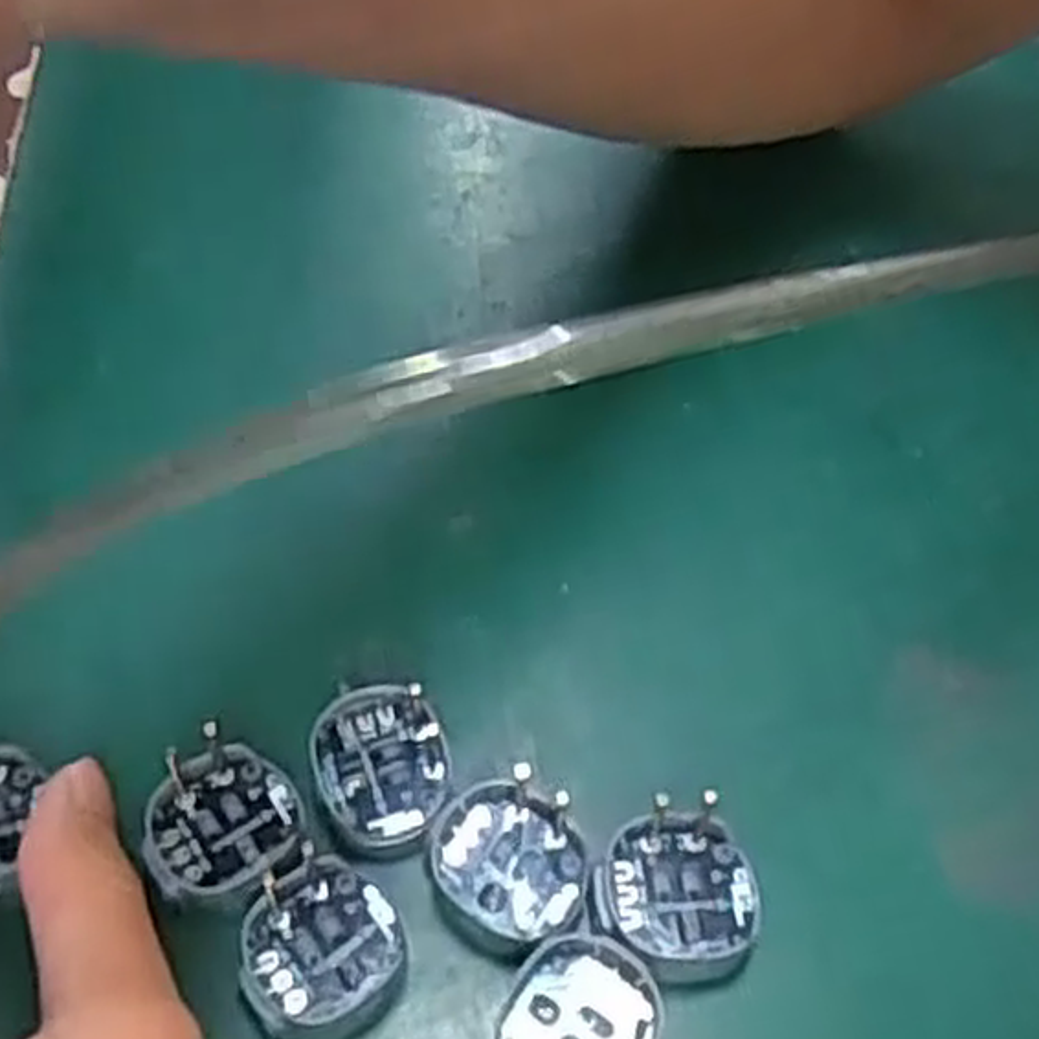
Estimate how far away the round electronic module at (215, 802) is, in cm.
25.0
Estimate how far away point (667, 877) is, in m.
0.24
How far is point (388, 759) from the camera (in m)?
0.25
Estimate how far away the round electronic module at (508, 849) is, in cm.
24.5
